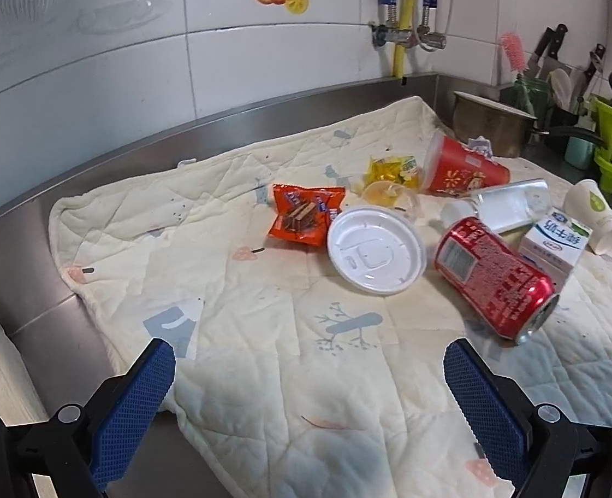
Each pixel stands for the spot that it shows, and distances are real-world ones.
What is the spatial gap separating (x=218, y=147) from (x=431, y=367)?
1.067 feet

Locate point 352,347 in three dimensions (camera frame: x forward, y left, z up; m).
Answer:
(0.248, -0.035, -0.075)

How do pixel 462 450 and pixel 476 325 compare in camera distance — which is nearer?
pixel 462 450

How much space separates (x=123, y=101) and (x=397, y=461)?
1.299 ft

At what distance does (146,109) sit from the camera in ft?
1.03

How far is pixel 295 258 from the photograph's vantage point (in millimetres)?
334

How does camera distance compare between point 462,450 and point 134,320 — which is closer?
point 462,450

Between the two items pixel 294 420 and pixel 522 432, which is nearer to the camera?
pixel 522 432

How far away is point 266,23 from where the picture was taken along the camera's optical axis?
369 mm

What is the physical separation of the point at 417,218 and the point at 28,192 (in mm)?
431

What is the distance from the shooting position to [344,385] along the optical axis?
0.22m

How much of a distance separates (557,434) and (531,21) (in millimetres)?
1049

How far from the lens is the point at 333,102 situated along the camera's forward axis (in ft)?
1.62

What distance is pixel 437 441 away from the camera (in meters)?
0.18

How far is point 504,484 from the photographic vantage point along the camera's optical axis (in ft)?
0.48

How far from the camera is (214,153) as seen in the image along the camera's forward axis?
0.38 m

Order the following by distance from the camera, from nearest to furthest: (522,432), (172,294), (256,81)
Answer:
(522,432) < (172,294) < (256,81)

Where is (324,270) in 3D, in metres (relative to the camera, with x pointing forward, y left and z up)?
(0.319, -0.017, -0.021)

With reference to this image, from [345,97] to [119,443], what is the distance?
0.55 m

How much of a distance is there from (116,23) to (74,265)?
0.25 m

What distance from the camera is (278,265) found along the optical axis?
325 millimetres

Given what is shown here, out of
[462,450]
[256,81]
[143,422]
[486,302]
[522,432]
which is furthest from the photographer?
[256,81]

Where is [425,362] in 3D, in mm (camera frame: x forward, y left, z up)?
(234, -90, -86)
